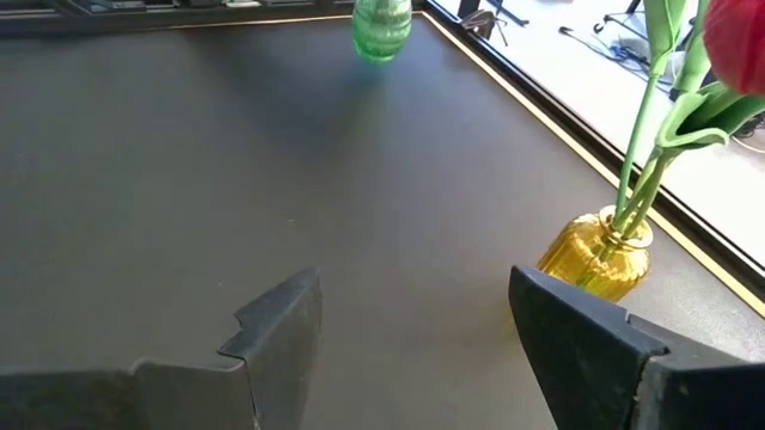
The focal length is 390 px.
**Determine how far the end effector tips are from the yellow vase at [594, 257]. No need to be exact. Tell me briefly.**
Distance from the claw tips to the yellow vase at [594, 257] is estimated at 20 cm.

